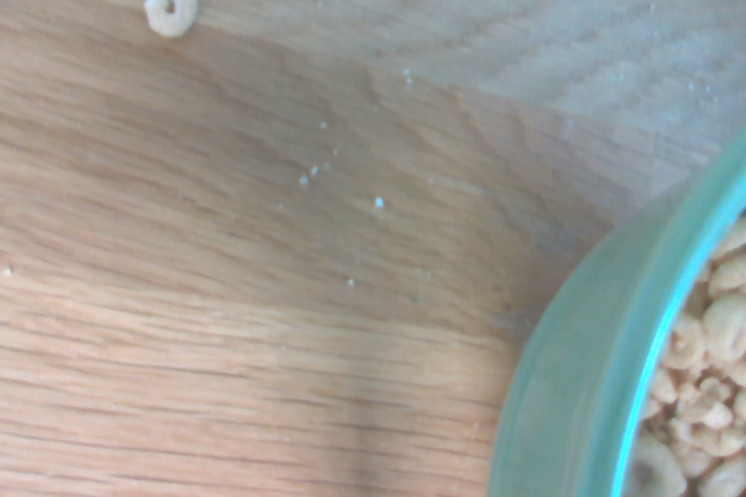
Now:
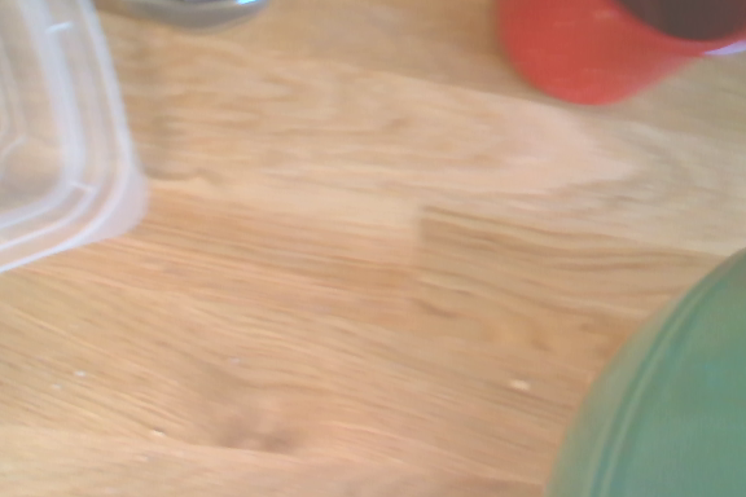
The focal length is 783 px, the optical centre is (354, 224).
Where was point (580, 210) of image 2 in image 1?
out of view
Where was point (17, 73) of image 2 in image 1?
out of view
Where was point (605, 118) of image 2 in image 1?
out of view
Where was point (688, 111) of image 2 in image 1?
out of view
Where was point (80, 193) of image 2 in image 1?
out of view
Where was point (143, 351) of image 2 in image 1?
out of view
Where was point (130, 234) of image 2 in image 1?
out of view
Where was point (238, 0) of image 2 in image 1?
out of view
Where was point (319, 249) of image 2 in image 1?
out of view
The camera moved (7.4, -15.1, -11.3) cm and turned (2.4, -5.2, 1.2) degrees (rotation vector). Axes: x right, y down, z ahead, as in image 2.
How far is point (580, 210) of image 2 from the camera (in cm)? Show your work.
In image 1: out of view, so can't triangulate
Depth by eye ≈ 31.7 cm
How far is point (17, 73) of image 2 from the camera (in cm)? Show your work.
In image 1: out of view, so can't triangulate
Depth by eye ≈ 27.9 cm
